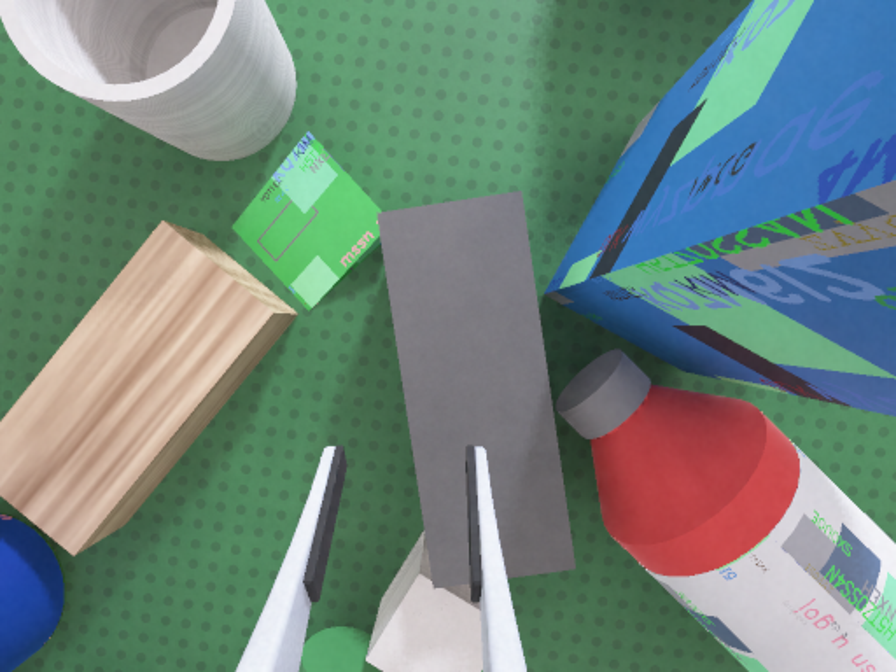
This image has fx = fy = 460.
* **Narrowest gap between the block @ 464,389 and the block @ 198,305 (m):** 0.045 m
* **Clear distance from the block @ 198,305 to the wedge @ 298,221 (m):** 0.004 m
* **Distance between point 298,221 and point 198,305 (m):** 0.049 m
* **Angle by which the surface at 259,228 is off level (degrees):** 16 degrees
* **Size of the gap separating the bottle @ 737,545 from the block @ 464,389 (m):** 0.005 m
